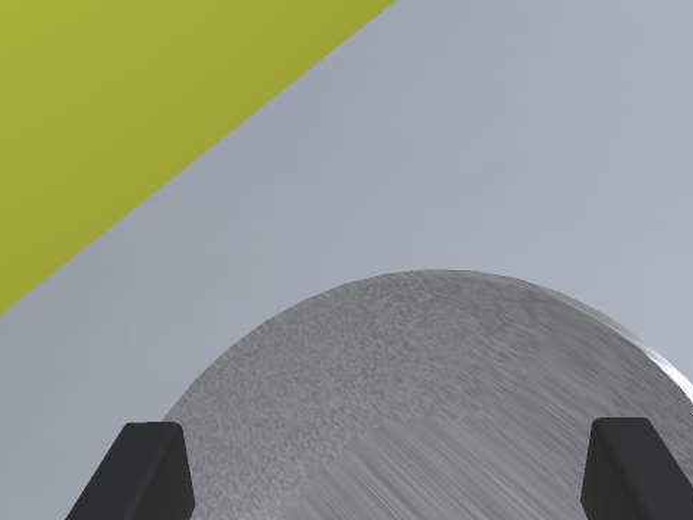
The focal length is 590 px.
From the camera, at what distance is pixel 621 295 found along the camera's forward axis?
0.22 meters

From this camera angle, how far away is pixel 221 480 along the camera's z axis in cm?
19.3

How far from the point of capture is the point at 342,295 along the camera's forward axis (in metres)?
0.20

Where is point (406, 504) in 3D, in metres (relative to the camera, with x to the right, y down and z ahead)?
(0.019, 0.078, 0.187)

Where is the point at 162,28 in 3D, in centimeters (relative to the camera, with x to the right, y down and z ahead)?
(-11.3, -14.3, 37.4)

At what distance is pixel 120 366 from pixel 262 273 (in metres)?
0.07

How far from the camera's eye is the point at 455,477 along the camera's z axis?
18.9 centimetres

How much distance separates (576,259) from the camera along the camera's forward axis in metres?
0.24

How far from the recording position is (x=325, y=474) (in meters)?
0.20

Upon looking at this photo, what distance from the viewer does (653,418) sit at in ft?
0.53

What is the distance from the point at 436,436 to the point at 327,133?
0.19 metres

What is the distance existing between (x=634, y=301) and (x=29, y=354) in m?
0.26

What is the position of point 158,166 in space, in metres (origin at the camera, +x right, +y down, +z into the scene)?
(-0.127, -0.063, 0.410)

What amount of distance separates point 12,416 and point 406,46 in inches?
11.43

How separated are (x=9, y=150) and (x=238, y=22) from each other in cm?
16.8

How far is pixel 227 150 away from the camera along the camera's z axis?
0.34m

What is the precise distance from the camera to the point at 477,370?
0.20m
